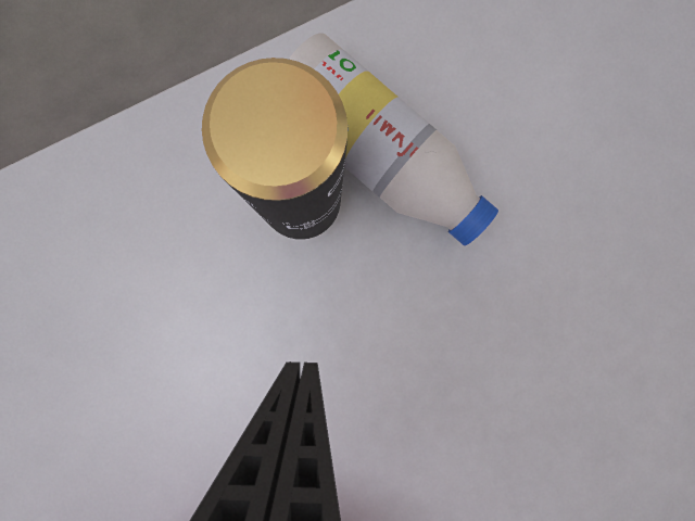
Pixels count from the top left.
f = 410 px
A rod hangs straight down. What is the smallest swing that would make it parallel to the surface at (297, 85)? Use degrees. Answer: ~90 deg.
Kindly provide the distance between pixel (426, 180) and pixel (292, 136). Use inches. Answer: ~4.2 in.
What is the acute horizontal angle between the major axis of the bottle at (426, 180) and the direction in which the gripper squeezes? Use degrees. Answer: ~39 deg.
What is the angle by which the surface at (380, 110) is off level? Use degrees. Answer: ~10 deg.
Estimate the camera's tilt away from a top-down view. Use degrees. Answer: ~4 deg.
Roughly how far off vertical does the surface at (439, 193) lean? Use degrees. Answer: ~58 deg.
